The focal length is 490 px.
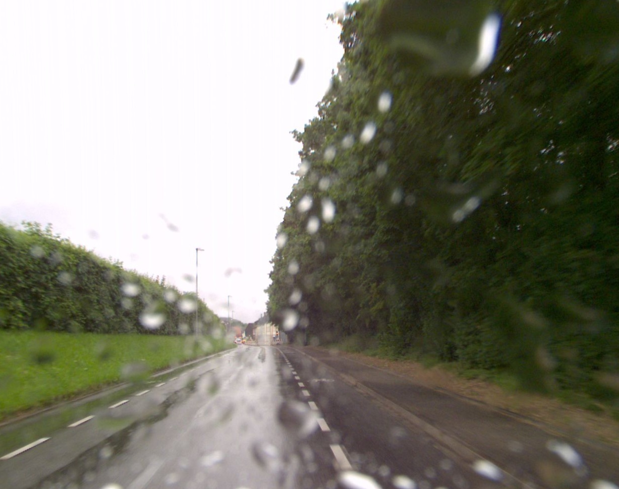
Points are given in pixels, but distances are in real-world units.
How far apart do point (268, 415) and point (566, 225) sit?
5402 mm

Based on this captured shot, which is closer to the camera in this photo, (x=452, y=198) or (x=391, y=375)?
(x=452, y=198)

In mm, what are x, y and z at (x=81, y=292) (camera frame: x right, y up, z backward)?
(-9592, -1965, -19675)

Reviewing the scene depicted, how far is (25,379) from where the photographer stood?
982 centimetres

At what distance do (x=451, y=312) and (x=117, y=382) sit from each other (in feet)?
33.0

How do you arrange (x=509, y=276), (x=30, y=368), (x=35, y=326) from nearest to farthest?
1. (x=509, y=276)
2. (x=30, y=368)
3. (x=35, y=326)

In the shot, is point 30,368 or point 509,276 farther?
point 30,368

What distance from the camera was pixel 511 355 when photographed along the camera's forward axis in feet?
33.3

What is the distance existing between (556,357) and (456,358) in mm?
5882

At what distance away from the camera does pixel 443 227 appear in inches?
452

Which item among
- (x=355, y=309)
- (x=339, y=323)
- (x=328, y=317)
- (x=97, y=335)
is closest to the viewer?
(x=97, y=335)

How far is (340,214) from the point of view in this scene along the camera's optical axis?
15.3 meters

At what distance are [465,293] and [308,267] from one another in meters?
22.0

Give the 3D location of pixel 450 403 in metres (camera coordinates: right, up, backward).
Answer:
(2.60, -2.94, -9.01)

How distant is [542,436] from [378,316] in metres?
16.2

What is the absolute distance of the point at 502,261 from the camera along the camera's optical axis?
30.8 feet

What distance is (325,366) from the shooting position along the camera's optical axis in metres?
20.2

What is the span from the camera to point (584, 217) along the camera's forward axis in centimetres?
678

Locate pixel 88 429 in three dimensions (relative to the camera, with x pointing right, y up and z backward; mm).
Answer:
(-3486, -2847, -7060)

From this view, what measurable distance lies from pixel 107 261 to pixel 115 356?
28.6ft

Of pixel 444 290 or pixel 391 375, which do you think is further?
pixel 391 375

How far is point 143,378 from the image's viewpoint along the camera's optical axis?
16.6m

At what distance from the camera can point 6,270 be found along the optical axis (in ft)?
45.3
